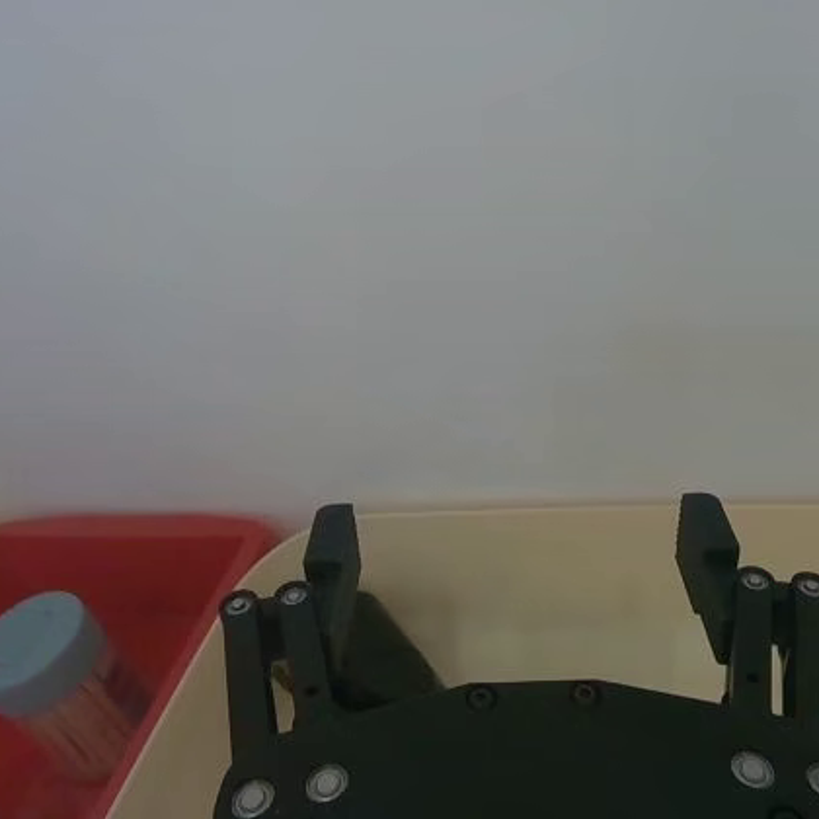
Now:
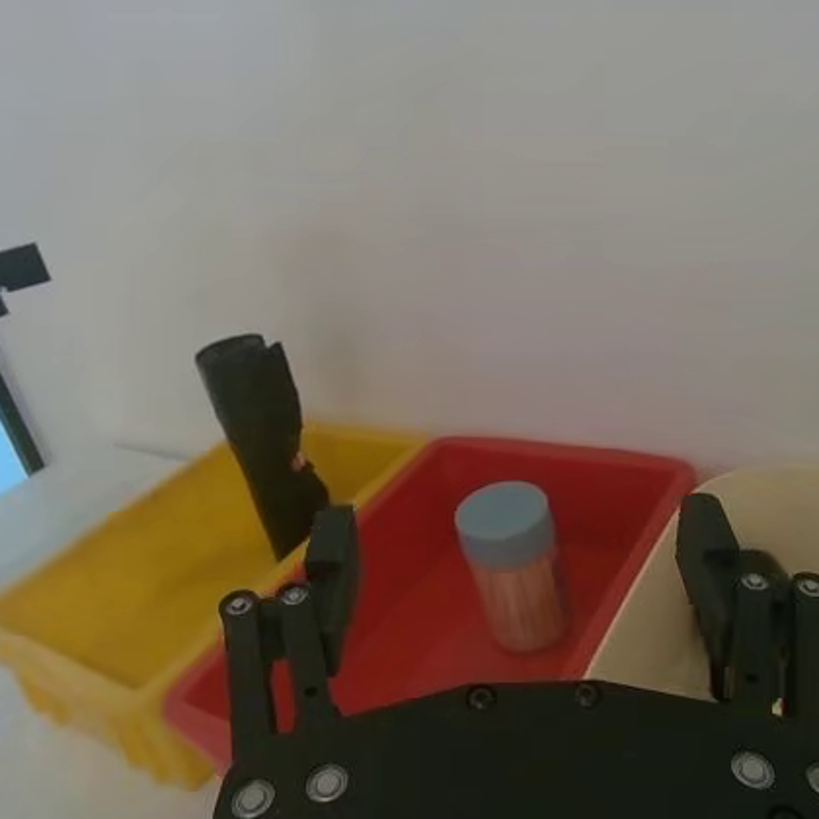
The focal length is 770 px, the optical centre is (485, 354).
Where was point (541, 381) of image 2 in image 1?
[93, 447]
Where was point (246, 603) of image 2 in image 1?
on the gripper
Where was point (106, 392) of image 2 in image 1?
out of view
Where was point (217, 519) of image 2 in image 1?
out of view
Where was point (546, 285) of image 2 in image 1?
[62, 346]
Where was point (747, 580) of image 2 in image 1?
on the gripper
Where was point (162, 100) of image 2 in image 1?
out of view
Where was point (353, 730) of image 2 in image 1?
on the gripper
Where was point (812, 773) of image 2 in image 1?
on the gripper
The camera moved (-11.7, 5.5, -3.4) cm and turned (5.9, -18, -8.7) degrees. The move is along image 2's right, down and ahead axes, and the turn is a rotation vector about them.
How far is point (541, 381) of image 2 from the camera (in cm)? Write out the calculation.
Match in image 1: (93, 447)
Lens distortion: small
Without the rotation = (93, 447) rotated by (-5.9, 18, 8.7) degrees = (345, 477)
Shift in x = 345 - 541 = -196 px
Pixels from centre = 345 - 485 = -140 px
Depth = (focal length * move right - pixels from centre * move ahead) / shift = (770 * (-11.7) - (-140) * (-3.4)) / (-196) = (-9009 - 476) / (-196) = -9485 / (-196) = 48.4 cm
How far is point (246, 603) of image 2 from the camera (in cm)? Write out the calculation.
Match in image 1: it moves with the camera, so can't triangulate
Depth ~ 14.6 cm
